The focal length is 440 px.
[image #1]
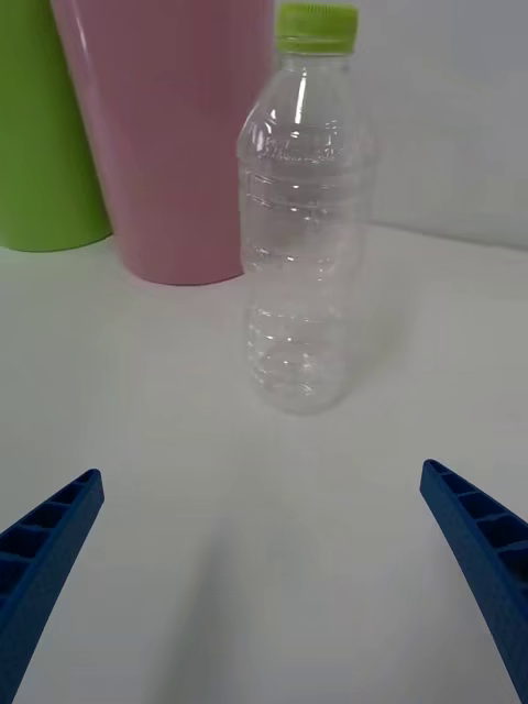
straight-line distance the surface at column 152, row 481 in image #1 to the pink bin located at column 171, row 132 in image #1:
23.9 cm
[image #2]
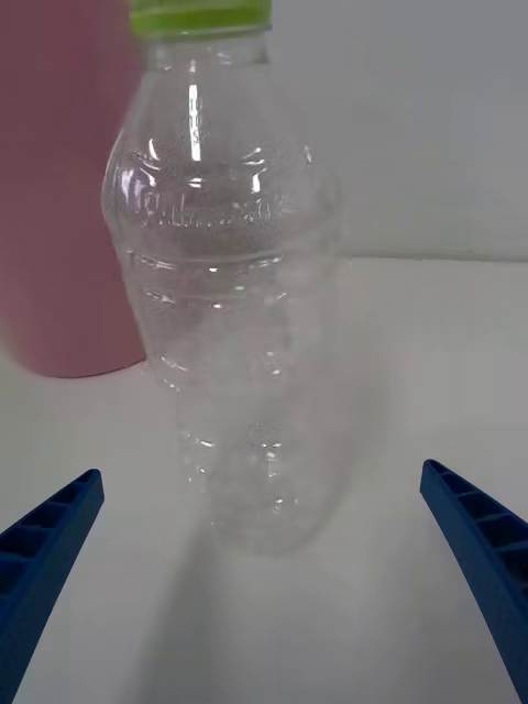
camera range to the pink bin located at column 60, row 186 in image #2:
22.4 cm
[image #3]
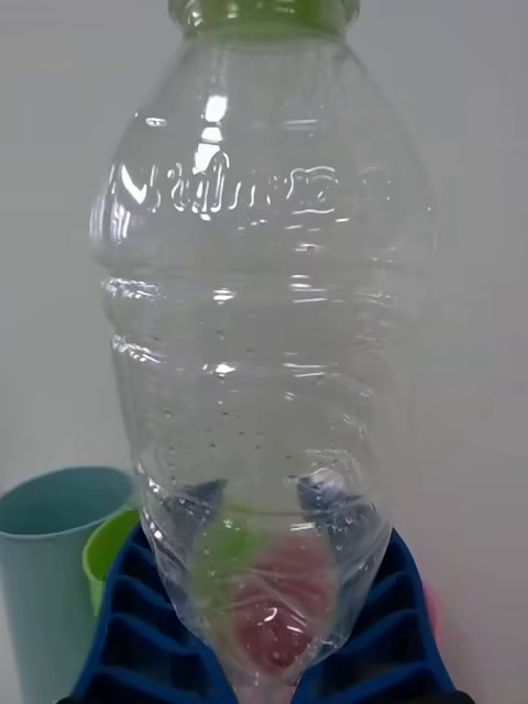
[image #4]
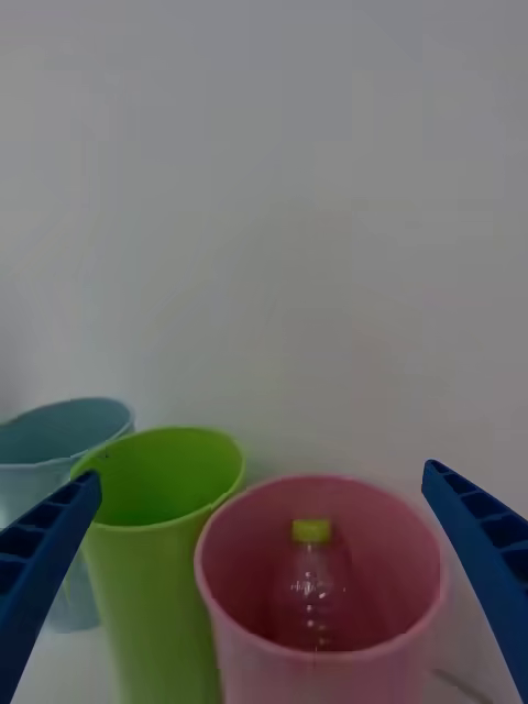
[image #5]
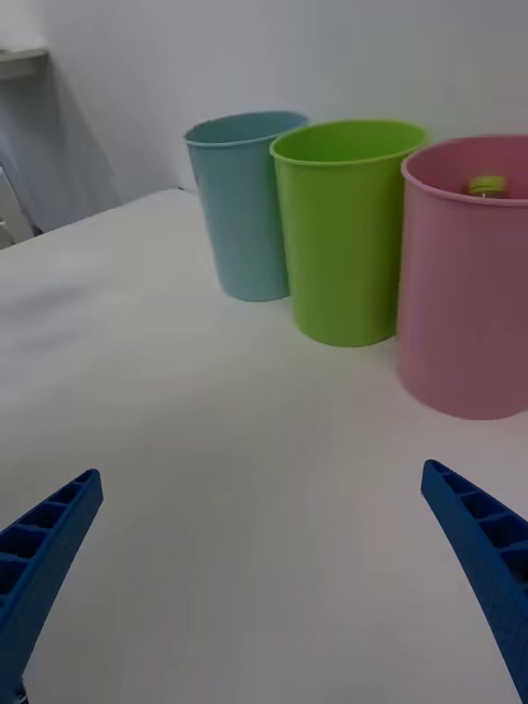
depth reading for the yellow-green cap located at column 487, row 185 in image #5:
40.5 cm
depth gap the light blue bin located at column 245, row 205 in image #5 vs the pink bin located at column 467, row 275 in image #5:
20.6 cm
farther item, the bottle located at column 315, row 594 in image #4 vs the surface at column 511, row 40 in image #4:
the bottle located at column 315, row 594 in image #4
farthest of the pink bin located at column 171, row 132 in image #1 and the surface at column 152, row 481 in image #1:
the pink bin located at column 171, row 132 in image #1
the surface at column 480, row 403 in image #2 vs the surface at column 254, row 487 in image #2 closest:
the surface at column 254, row 487 in image #2
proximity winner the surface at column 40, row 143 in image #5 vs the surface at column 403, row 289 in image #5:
the surface at column 403, row 289 in image #5
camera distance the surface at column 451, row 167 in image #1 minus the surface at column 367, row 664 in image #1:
24.3 cm
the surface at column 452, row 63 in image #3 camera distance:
37.9 cm
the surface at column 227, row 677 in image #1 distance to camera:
17.3 cm
